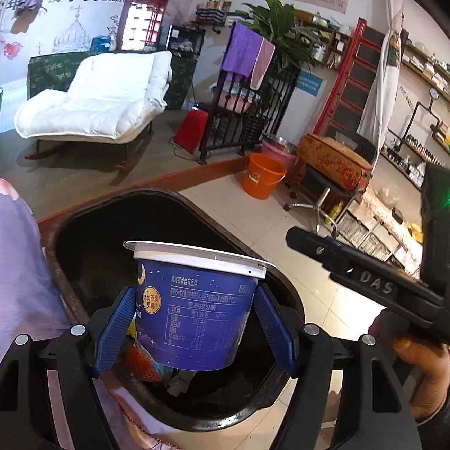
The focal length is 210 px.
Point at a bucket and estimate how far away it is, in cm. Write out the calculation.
Position in the image: (261, 174)
Opposite edges: (246, 168), (277, 185)
Apparent span = sqrt((277 - 246)^2 + (185 - 168)^2) = 35 px
Physical span ≈ 24.3 cm
Distance = focal length * physical span / apparent span = 210 * 24.3 / 35 = 145.8 cm
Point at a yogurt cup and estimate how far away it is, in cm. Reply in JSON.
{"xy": [194, 305], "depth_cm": 9.0}
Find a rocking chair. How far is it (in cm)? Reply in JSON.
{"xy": [98, 100], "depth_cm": 106.8}
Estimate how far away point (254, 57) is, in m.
0.942
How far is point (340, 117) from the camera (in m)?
1.201
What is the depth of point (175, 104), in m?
2.295
